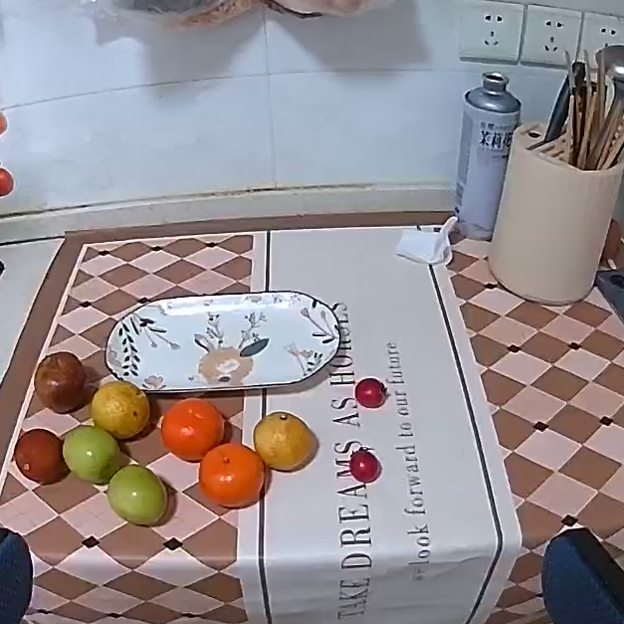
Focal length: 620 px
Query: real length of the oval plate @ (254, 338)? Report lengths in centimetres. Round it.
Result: 28 centimetres
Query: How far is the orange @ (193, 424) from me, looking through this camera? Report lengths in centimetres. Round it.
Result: 61 centimetres
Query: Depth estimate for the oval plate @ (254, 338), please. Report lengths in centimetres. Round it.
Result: 74 centimetres
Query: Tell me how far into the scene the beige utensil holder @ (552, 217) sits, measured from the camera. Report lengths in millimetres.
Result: 683 millimetres
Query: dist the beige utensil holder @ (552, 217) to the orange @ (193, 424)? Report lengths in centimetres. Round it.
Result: 48 centimetres
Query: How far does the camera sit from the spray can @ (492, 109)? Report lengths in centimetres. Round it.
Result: 73 centimetres
